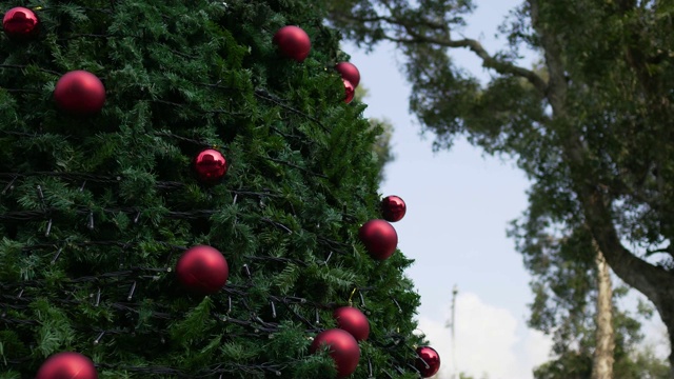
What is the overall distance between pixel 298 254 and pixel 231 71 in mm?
715

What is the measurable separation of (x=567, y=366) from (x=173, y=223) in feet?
66.3

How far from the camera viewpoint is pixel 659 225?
9.61 metres

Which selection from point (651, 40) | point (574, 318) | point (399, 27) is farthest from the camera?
point (574, 318)

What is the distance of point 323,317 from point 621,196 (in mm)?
8841

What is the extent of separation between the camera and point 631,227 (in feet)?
32.8

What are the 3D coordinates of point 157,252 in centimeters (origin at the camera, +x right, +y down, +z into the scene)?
(-55, 19, 218)

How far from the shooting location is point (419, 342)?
286cm

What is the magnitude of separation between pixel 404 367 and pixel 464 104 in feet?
37.2

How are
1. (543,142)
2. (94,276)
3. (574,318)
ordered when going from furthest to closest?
(574,318), (543,142), (94,276)

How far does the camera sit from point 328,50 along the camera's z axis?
3.44 metres

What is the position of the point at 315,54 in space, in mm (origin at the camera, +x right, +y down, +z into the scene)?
(-98, -613, 3201)

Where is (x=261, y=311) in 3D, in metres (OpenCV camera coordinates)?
(-0.25, 0.40, 2.31)

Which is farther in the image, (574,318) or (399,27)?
(574,318)

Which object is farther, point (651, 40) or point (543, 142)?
point (543, 142)

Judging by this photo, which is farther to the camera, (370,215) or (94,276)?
(370,215)

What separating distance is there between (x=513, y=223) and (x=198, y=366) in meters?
17.9

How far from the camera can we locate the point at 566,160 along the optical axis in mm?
10477

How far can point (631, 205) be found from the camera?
10.1 meters

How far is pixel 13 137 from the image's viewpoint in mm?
2230

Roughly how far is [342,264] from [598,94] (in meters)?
8.34

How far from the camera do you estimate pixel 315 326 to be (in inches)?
92.4

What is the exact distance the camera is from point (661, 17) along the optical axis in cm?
902
